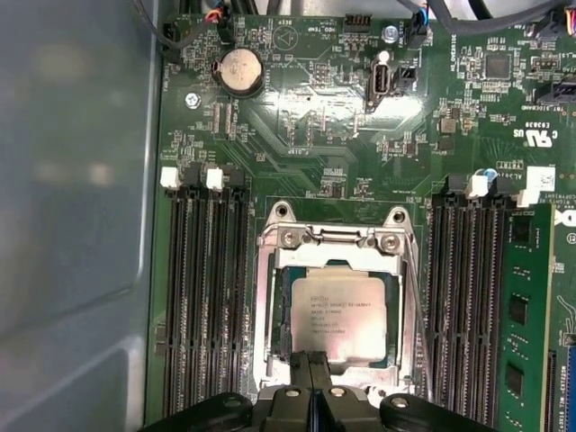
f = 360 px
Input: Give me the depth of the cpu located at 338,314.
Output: 6.4 inches
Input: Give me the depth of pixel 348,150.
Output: 6.8 inches
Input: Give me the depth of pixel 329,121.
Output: 6.8 inches
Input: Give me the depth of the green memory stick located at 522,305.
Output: 5.8 inches
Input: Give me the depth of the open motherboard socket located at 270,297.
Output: 6.7 inches
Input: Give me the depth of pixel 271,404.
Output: 4.0 inches
